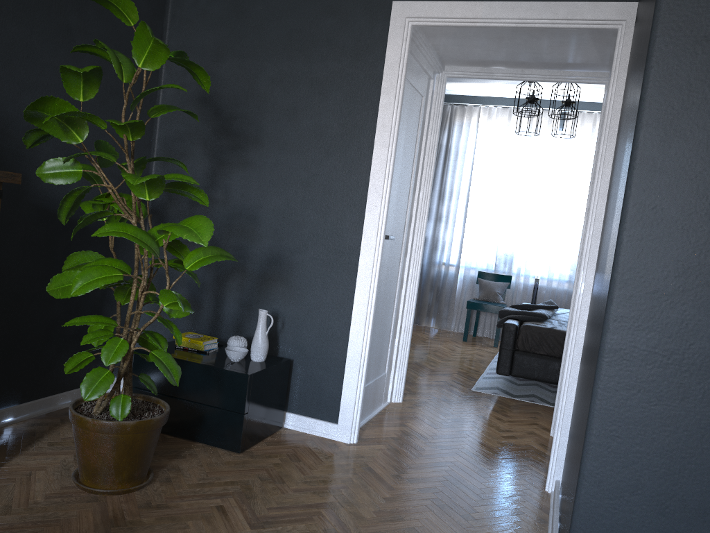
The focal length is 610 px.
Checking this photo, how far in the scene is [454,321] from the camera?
766 centimetres

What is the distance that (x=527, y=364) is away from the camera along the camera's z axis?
4637mm

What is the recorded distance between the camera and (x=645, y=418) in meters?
1.76

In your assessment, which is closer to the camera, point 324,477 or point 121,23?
point 324,477

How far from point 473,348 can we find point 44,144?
15.9 feet

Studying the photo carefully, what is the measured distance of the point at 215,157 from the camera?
349 cm

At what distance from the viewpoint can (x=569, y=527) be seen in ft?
6.12

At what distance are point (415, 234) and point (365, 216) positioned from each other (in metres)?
0.94

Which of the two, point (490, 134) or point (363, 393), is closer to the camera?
point (363, 393)

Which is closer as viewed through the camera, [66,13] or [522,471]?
[66,13]

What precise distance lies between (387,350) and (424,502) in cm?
138

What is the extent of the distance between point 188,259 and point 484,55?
225cm

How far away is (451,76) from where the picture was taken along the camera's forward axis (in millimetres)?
3973

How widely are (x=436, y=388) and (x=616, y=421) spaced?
9.54 ft

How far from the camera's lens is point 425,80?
12.5 ft

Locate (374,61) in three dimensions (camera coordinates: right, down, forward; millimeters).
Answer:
(102, -1105, 3163)

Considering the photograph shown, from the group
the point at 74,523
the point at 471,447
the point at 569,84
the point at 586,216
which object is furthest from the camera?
the point at 569,84

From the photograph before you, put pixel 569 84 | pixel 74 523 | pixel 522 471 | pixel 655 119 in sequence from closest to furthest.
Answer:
pixel 655 119 → pixel 74 523 → pixel 522 471 → pixel 569 84

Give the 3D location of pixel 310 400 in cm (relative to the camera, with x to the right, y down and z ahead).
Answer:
(-24, 68, 334)

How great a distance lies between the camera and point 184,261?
2.38 metres

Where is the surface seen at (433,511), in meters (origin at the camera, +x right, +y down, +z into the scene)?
(0.33, 0.98, 2.57)

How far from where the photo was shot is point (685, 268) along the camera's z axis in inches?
67.3

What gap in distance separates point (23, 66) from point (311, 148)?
1.38 meters
